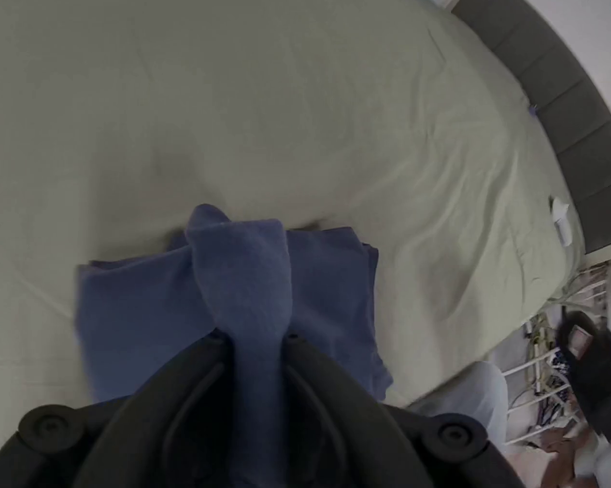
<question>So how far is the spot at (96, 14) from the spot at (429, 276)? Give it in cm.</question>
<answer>around 57.7 cm</answer>
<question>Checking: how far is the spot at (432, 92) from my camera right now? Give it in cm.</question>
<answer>around 42.7 cm</answer>
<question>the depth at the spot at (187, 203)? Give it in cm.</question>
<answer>around 21.7 cm</answer>
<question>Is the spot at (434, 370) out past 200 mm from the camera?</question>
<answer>yes</answer>
